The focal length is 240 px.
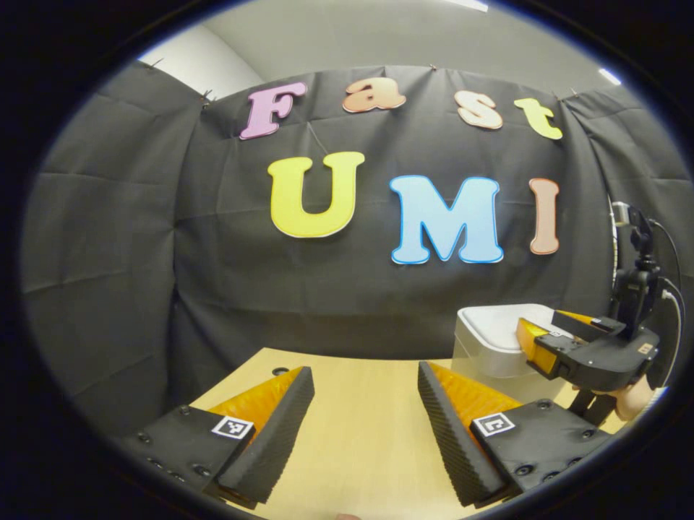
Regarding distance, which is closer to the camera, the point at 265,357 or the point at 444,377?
the point at 444,377

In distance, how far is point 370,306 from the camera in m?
0.753

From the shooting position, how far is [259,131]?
2.595 ft

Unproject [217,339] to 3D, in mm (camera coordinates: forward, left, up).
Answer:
(855, 579, -387)

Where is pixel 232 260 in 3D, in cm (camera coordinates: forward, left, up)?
(81.8, 44.3, 0.2)

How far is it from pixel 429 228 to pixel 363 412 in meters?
0.635

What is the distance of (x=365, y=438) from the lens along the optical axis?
36.0 cm

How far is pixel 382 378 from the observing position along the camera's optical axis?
62.4 centimetres

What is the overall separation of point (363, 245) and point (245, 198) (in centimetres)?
49.9

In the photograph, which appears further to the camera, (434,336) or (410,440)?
(434,336)

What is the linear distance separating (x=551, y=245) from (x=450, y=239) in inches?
16.18

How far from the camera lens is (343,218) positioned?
754 millimetres

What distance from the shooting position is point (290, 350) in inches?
32.27

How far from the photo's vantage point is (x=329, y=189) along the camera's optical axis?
0.776 meters

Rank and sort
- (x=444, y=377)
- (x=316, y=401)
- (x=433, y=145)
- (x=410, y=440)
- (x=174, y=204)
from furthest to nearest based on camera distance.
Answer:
(x=174, y=204)
(x=433, y=145)
(x=316, y=401)
(x=410, y=440)
(x=444, y=377)

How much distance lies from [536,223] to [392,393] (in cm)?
79.6

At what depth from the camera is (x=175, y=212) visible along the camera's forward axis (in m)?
0.853

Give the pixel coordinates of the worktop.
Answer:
(363, 448)
